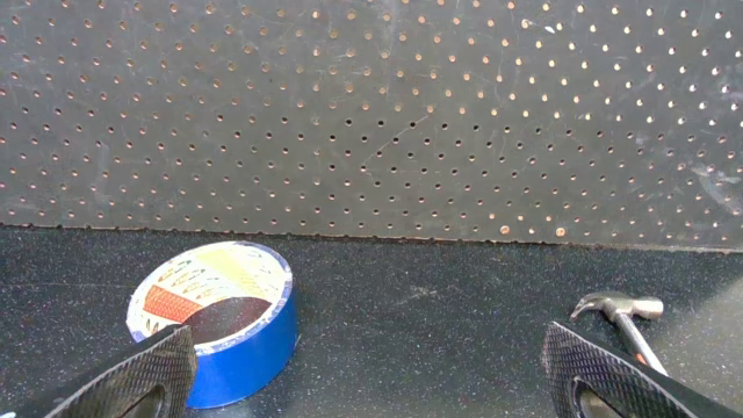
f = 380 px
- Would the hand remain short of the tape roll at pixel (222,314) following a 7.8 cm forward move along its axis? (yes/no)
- yes
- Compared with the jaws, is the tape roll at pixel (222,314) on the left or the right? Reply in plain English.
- I'd say left.
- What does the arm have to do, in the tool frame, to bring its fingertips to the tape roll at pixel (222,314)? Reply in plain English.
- Move 10.7 cm to the left, 11.8 cm down and 12.8 cm forward.
